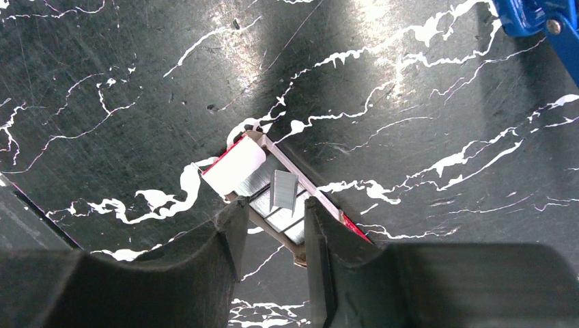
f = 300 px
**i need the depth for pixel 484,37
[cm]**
I'd estimate 12.1 cm.

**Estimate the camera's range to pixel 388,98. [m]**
The camera is 0.137 m from pixel 388,98.

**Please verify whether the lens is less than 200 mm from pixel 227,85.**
Yes.

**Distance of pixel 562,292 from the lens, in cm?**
Maybe 3.1 cm.

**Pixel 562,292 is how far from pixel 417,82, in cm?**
Roughly 11.7 cm in a straight line.

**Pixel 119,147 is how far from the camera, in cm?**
Its depth is about 16.2 cm.

